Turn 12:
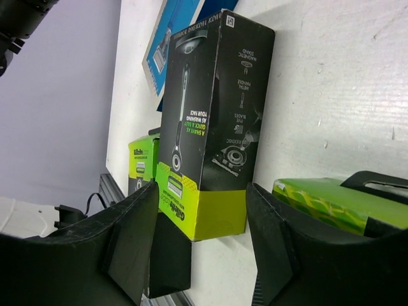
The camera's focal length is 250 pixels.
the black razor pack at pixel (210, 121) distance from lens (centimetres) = 18.9
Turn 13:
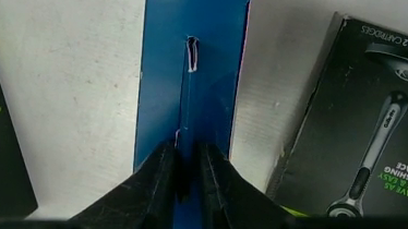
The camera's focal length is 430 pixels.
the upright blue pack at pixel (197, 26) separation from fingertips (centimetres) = 4.1
